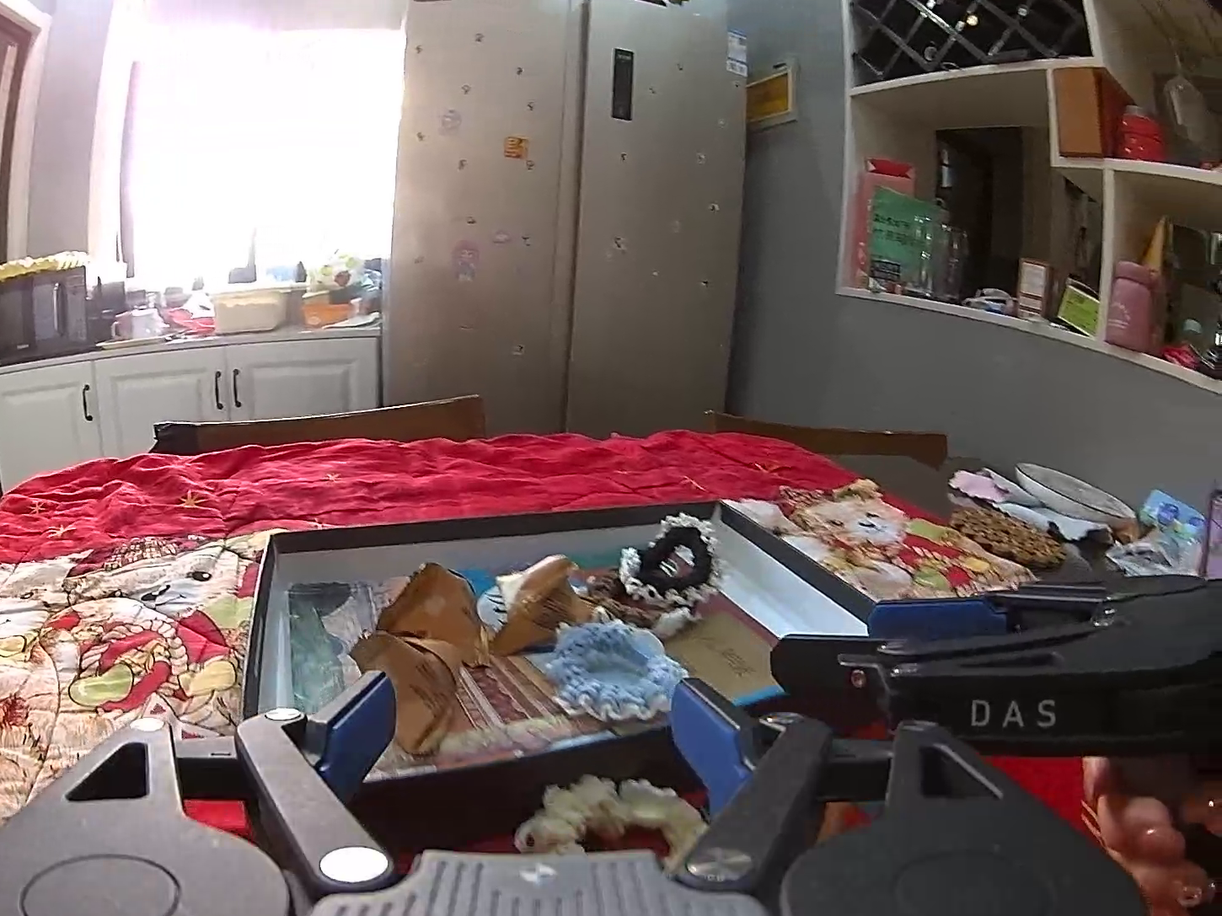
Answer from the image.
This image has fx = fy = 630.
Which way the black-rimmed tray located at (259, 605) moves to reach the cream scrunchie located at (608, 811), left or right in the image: right.
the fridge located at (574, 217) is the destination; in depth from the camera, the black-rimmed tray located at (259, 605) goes farther
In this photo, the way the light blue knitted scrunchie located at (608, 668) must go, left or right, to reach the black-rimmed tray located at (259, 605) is left.
